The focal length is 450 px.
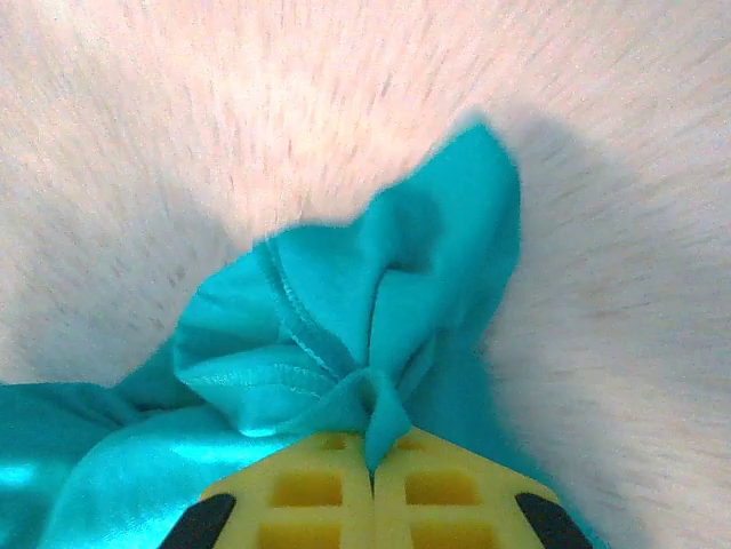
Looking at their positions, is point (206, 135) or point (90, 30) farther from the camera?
point (90, 30)

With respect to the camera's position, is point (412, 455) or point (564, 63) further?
point (564, 63)

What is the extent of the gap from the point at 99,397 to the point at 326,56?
0.644 ft

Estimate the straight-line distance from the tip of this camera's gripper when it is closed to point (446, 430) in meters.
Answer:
0.08

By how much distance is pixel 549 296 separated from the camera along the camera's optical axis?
181 millimetres

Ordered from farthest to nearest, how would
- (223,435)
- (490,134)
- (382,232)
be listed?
(490,134) > (382,232) > (223,435)

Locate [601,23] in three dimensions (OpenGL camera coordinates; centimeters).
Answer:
(10.6, 11.5, -20.0)

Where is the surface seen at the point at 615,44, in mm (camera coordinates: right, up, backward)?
(110, 104, -196)

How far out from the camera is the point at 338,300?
139 millimetres

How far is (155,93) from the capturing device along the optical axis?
0.856ft

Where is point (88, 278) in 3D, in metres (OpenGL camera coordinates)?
(-0.154, 0.000, -0.245)

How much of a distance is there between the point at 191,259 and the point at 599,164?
0.646 feet

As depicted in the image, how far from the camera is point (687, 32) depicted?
189mm

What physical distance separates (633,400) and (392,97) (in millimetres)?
169

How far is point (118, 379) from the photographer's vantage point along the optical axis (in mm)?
226

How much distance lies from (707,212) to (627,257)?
34 mm

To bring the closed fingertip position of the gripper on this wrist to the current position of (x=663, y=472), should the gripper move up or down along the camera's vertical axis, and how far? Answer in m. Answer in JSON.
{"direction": "down", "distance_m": 0.035}

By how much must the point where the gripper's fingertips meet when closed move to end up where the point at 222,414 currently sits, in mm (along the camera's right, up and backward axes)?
(-45, -6, -42)

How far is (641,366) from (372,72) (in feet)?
0.59

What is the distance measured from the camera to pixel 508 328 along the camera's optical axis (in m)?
0.18

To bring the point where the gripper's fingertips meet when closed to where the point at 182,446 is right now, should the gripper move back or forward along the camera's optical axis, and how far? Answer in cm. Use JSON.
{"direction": "forward", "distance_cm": 3.9}

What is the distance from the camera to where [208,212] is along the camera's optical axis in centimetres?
23.3

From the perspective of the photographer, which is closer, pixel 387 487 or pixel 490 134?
pixel 387 487

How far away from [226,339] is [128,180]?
150 millimetres

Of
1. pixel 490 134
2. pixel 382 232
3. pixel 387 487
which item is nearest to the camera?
pixel 387 487

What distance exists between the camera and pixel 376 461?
0.07 metres

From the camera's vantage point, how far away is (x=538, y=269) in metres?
0.18
